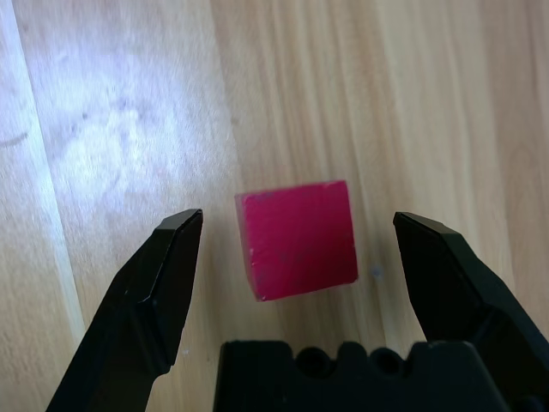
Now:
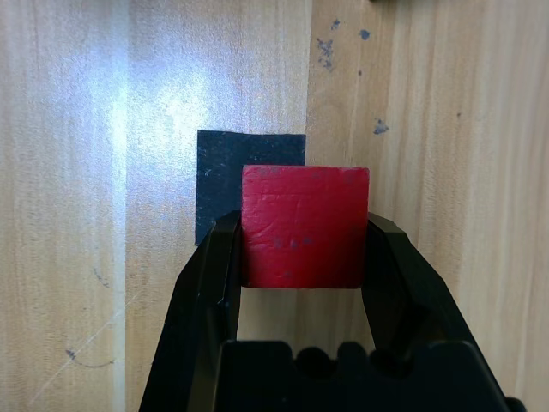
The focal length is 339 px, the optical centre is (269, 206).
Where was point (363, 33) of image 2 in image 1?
out of view
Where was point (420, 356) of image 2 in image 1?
on the gripper
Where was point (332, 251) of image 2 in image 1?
moved
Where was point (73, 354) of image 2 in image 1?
out of view
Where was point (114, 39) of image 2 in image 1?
out of view
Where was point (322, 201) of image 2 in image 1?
moved
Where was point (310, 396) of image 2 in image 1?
on the gripper
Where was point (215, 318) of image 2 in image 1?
on the gripper
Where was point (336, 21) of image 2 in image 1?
out of view
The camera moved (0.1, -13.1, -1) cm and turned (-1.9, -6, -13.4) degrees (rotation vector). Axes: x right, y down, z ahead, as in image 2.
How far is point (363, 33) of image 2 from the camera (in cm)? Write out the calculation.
In image 1: out of view, so can't triangulate
Depth: about 15.5 cm
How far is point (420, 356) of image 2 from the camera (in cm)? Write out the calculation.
In image 1: it moves with the camera, so can't triangulate
Depth: about 5.9 cm
